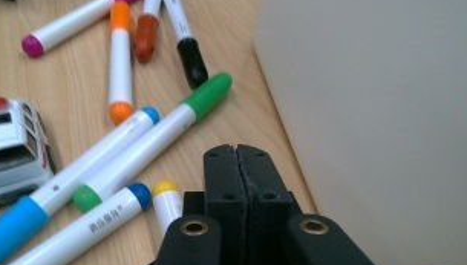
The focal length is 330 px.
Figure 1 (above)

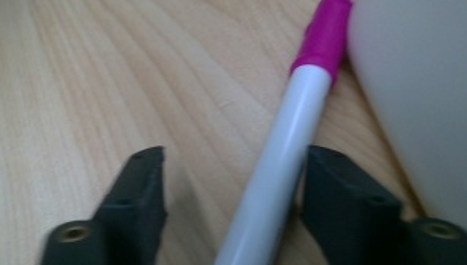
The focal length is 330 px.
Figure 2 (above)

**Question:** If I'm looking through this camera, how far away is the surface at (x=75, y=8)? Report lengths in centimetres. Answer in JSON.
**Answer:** {"estimate_cm": 15.4}

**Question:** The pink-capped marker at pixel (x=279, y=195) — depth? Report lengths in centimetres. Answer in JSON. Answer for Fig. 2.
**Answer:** {"estimate_cm": 8.5}

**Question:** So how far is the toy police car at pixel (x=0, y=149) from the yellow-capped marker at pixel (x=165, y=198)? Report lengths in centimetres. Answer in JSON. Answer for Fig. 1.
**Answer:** {"estimate_cm": 8.1}

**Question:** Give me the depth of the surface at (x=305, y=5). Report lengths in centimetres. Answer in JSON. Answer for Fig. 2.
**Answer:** {"estimate_cm": 16.2}

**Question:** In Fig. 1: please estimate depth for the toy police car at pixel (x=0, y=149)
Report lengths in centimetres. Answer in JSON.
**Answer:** {"estimate_cm": 14.4}

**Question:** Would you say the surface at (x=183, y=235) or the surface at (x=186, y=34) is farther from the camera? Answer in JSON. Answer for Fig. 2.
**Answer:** {"estimate": "surface at (x=186, y=34)"}

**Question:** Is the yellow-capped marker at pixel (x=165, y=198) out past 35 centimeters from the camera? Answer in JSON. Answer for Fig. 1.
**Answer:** {"estimate": false}

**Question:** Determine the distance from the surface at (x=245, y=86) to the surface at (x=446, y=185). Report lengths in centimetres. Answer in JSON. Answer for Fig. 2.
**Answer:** {"estimate_cm": 7.5}

